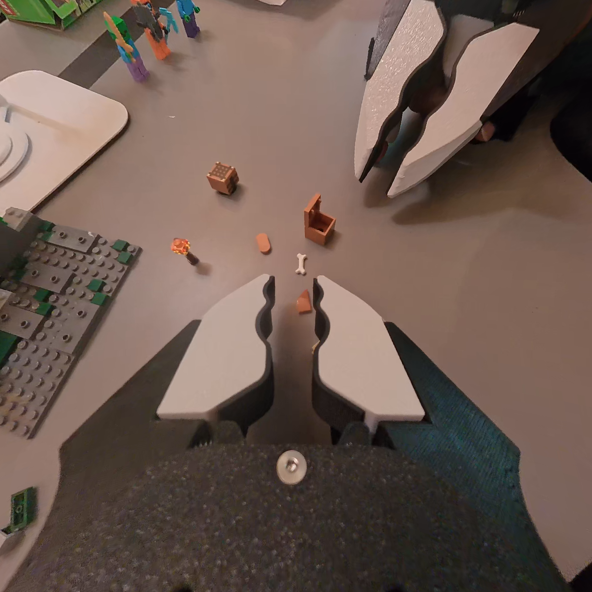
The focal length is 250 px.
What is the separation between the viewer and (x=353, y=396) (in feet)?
0.220

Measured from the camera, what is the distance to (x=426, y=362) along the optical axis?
78mm

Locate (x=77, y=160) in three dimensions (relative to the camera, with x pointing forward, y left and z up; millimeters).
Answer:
(212, 186, 115)

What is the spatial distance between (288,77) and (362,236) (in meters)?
0.193

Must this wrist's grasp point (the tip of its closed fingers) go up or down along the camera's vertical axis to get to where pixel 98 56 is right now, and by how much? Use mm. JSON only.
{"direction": "up", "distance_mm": 253}

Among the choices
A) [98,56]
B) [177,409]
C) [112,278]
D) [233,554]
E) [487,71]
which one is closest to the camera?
[233,554]

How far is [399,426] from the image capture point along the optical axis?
61 millimetres

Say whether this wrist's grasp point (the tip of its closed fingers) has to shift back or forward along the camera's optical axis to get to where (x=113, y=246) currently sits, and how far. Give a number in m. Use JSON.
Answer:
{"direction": "forward", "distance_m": 0.036}

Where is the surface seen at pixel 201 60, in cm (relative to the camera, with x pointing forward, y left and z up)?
(26.1, 9.9, 24.7)

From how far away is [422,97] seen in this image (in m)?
0.184

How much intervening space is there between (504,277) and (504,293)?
0.037ft

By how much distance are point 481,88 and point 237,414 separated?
7.53 inches

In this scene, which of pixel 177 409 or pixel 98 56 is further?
pixel 98 56

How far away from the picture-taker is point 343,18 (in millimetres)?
275

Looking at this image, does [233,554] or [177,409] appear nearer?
[233,554]

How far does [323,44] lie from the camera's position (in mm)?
260

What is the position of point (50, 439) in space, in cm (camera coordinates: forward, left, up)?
(14.1, 13.9, -8.1)

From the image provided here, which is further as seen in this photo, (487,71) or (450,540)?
(487,71)

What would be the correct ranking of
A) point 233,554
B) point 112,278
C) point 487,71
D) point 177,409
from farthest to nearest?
point 112,278
point 487,71
point 177,409
point 233,554

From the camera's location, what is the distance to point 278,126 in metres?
0.221

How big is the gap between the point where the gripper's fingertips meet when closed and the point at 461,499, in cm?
11.3

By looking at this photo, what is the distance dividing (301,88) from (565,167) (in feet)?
0.752

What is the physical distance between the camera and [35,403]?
14.3 cm

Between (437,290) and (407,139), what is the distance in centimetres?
13.6

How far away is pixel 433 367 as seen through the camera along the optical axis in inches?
2.99

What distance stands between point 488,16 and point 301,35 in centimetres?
21.0

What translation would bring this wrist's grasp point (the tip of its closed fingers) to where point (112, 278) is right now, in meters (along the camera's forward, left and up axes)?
(0.026, 0.124, 0.003)
